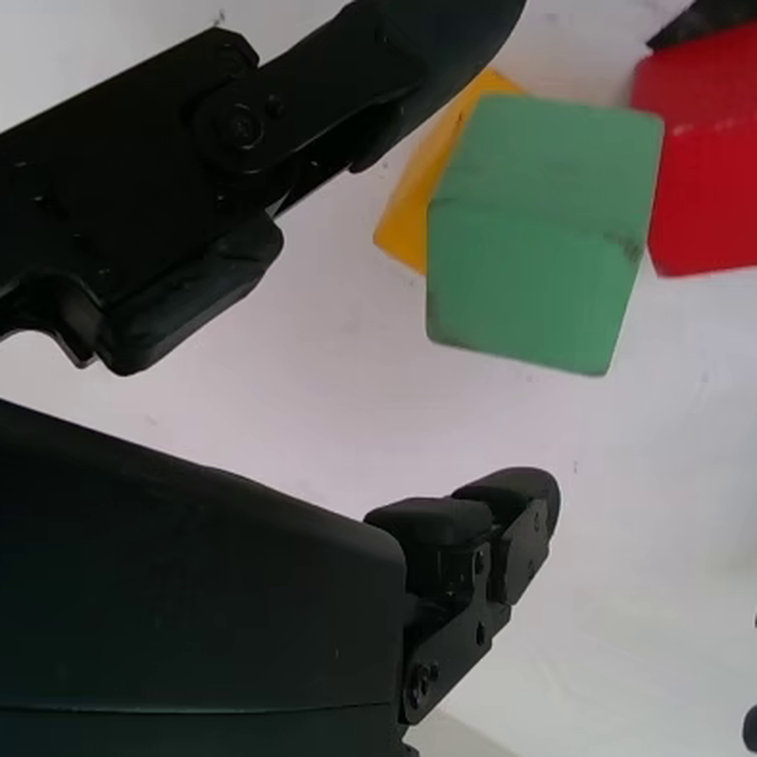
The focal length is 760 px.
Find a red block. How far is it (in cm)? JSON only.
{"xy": [746, 193], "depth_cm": 19.5}
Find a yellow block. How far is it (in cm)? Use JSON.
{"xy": [400, 231], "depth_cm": 24.6}
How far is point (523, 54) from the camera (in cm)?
23.5
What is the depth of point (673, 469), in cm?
36.5
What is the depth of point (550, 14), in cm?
22.3
